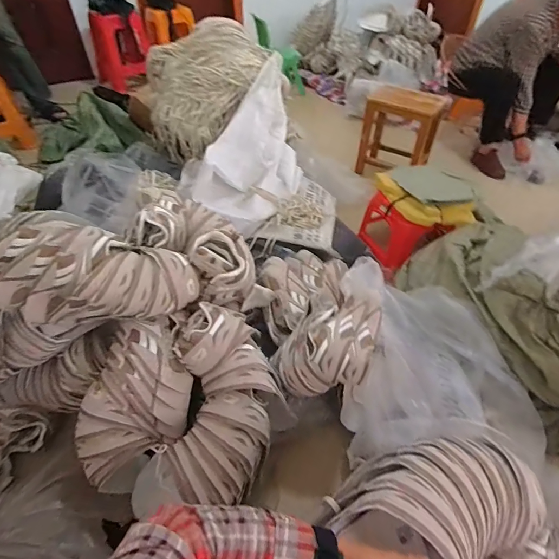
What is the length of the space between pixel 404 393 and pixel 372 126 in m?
1.512

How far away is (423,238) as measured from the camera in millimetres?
1466

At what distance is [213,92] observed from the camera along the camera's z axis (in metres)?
1.590

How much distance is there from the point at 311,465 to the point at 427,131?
1.529 meters

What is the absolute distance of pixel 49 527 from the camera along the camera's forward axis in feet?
2.578

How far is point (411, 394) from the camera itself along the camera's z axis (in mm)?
846

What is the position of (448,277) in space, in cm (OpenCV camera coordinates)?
(47.7, -0.7, 101.3)

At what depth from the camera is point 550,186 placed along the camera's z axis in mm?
1844

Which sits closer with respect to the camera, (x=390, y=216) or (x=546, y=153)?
(x=390, y=216)

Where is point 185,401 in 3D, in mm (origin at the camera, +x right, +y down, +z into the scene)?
(-205, 266, 780)

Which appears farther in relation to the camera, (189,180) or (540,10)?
(540,10)

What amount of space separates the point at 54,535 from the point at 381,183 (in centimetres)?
137.8

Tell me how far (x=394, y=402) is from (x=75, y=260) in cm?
76.5

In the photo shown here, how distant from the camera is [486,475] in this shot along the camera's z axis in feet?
1.827

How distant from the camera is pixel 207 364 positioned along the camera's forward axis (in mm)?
758

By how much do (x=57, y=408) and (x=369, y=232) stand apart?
121.1cm

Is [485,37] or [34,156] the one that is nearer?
[485,37]

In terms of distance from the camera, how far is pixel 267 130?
149.6 cm

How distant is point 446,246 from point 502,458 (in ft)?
2.151

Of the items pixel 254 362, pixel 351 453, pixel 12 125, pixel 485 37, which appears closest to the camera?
pixel 254 362

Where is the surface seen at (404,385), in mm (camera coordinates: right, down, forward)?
(299, 254, 858)

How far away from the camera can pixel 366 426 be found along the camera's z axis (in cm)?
84.6

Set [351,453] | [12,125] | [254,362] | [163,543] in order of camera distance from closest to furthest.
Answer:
[163,543], [254,362], [351,453], [12,125]
